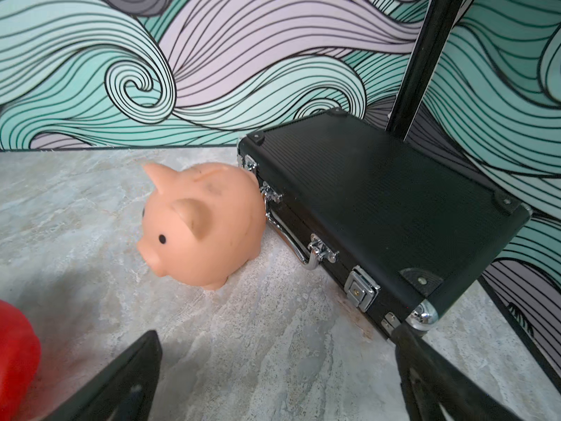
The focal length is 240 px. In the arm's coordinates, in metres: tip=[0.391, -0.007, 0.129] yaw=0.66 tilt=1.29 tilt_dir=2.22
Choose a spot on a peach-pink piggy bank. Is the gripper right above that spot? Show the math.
Peach-pink piggy bank: pixel (204, 216)
Going straight down, the gripper lands at: (264, 412)
Error right in the image ≈ -0.055 m
Error up in the image ≈ 0.101 m
Image right, in the arm's axes = (cos(yaw), sin(yaw)) = (cos(0.66), sin(0.66)) = (0.790, 0.613)
Image up, in the arm's axes = (-sin(yaw), cos(yaw)) = (-0.613, 0.790)
Move = error right × image right + error up × image up = -0.055 × (0.790, 0.613) + 0.101 × (-0.613, 0.790) = (-0.105, 0.046) m
Target = tip + move = (0.391, -0.007) + (-0.105, 0.046) = (0.286, 0.039) m
Length of the move = √((-0.105)² + 0.046²) = 0.115 m
Lined up (within 0.02 m)? 0.115 ≥ 0.02, so no
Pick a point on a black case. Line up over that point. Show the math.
Black case: pixel (403, 228)
Going straight down, the gripper lands at: (264, 412)
Error right in the image ≈ 0.133 m
Error up in the image ≈ 0.129 m
Image right, in the arm's axes = (cos(yaw), sin(yaw)) = (cos(0.66), sin(0.66)) = (0.790, 0.613)
Image up, in the arm's axes = (-sin(yaw), cos(yaw)) = (-0.613, 0.790)
Move = error right × image right + error up × image up = 0.133 × (0.790, 0.613) + 0.129 × (-0.613, 0.790) = (0.026, 0.183) m
Target = tip + move = (0.391, -0.007) + (0.026, 0.183) = (0.417, 0.176) m
Length of the move = √(0.026² + 0.183²) = 0.185 m
Already lined up (within 0.02 m)? 0.185 ≥ 0.02, so no
